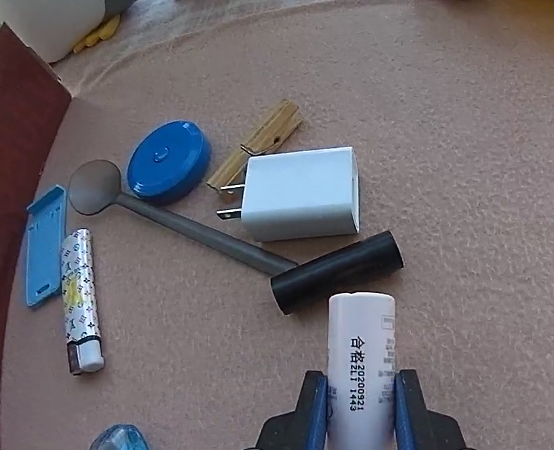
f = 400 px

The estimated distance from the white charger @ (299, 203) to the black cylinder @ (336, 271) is thirty-one millimetres.
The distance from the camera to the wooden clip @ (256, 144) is two hundred millimetres.
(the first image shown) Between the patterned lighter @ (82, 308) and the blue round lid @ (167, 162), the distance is eighty-nine millimetres.
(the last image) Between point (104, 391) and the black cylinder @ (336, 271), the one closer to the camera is the black cylinder @ (336, 271).
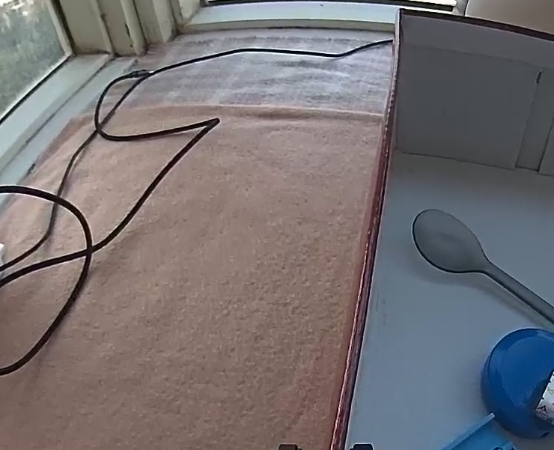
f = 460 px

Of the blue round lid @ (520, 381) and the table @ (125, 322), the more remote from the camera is the table.
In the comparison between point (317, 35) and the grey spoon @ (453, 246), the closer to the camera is the grey spoon @ (453, 246).
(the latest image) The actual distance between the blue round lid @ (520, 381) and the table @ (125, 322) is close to one hundred ninety-eight millimetres.
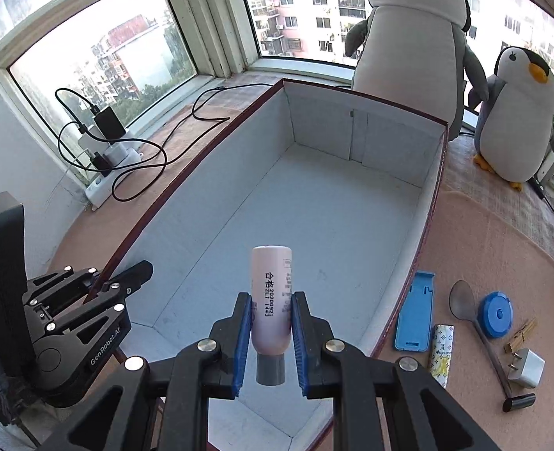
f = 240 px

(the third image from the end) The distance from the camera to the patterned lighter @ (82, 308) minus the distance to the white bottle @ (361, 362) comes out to ninety millimetres.
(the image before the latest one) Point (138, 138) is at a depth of three hundred sixty-one millimetres.
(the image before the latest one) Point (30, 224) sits three hundred twelve millimetres from the camera.
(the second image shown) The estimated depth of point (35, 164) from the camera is three hundred sixty-seven millimetres.
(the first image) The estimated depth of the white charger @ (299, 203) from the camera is one hundred sixty-three millimetres.
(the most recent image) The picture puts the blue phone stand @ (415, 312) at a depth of one hundred eighty-eight millimetres.
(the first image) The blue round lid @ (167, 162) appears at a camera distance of two hundred thirteen millimetres.
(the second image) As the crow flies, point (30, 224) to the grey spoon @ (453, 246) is two hundred eighty-nine millimetres.
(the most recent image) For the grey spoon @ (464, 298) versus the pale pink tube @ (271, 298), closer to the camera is the pale pink tube.
